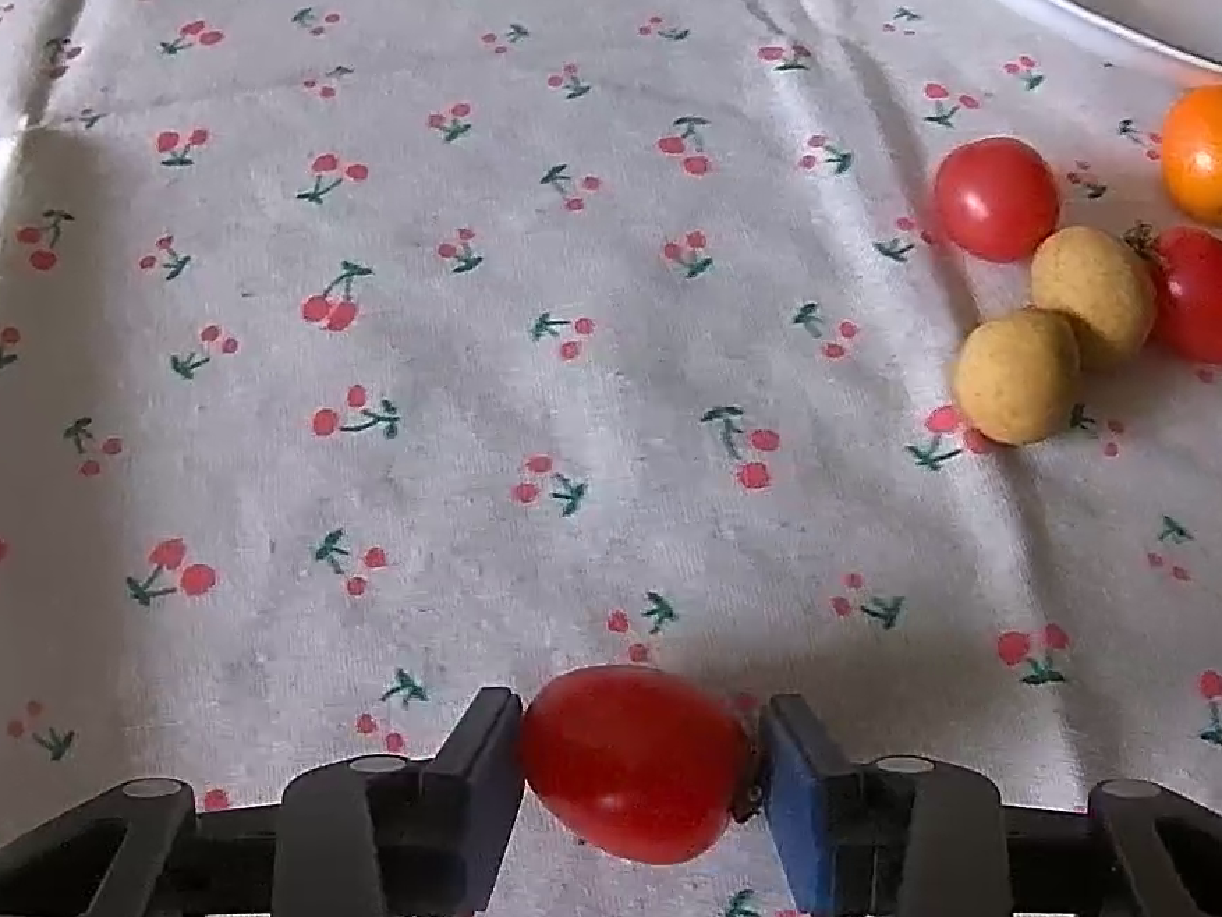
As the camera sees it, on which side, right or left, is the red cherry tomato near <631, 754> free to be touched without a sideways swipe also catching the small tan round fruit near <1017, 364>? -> left
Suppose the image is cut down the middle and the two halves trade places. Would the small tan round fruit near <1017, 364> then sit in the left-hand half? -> yes
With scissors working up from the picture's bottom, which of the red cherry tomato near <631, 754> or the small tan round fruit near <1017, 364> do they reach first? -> the red cherry tomato
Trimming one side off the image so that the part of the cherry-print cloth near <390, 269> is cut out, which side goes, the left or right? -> left
